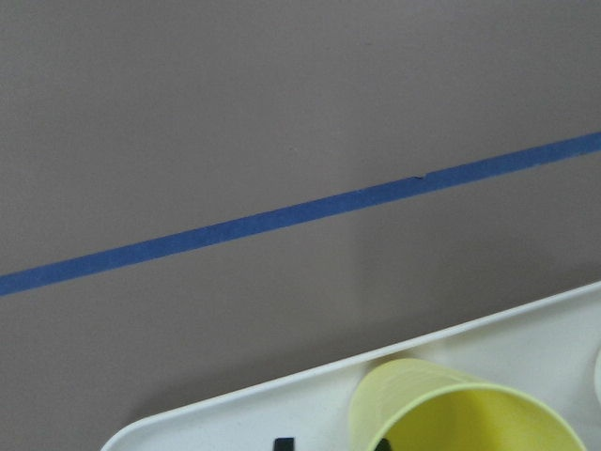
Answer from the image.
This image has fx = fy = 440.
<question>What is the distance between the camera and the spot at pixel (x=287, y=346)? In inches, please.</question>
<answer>8.6 inches.</answer>
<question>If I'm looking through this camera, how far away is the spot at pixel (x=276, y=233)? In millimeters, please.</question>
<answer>222 millimeters.</answer>
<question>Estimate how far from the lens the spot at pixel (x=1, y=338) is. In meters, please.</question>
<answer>0.215 meters.</answer>
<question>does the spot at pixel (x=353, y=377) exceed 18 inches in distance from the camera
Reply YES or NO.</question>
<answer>NO.</answer>
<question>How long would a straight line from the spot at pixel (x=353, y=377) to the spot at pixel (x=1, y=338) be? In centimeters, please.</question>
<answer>17.5 centimeters.</answer>
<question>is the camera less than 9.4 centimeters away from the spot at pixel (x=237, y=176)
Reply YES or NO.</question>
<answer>NO.</answer>
